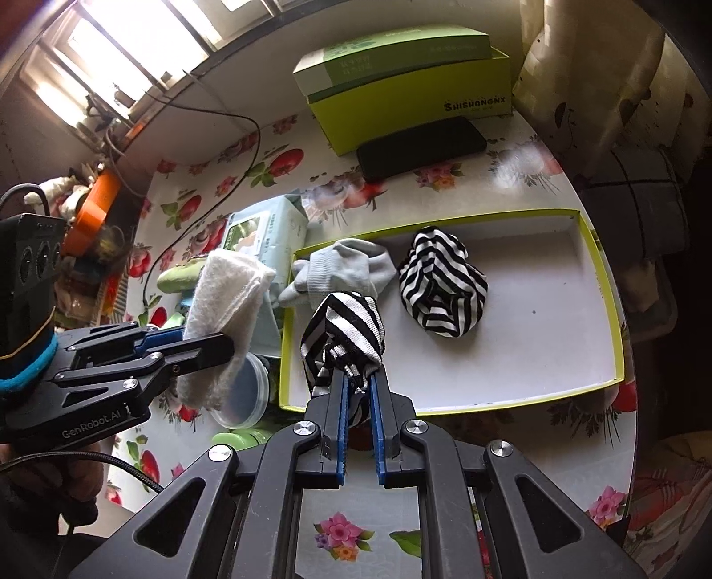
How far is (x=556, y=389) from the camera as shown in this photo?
0.17 m

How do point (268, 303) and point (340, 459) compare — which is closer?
point (340, 459)

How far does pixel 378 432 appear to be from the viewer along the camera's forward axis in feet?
0.26

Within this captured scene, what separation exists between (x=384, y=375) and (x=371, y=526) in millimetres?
181

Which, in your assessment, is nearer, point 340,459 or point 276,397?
point 340,459

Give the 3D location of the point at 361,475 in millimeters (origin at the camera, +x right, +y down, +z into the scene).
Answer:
(5, 149, 203)

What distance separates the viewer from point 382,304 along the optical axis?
0.809 feet

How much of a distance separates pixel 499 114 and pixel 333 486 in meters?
0.44

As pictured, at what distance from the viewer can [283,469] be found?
6.1 centimetres

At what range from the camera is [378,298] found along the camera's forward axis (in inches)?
9.83

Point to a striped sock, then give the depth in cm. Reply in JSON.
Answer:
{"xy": [347, 329], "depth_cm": 11.7}

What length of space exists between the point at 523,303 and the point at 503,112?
0.962ft

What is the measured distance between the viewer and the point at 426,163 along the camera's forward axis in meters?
0.29

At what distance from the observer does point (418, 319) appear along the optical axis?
223 millimetres

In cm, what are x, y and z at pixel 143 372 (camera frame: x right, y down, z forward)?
(-10.3, 3.3, 10.0)

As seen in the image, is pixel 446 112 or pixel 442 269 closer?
pixel 442 269

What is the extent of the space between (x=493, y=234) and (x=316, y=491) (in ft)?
0.94

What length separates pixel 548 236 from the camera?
205 mm

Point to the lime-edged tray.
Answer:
[596,276]
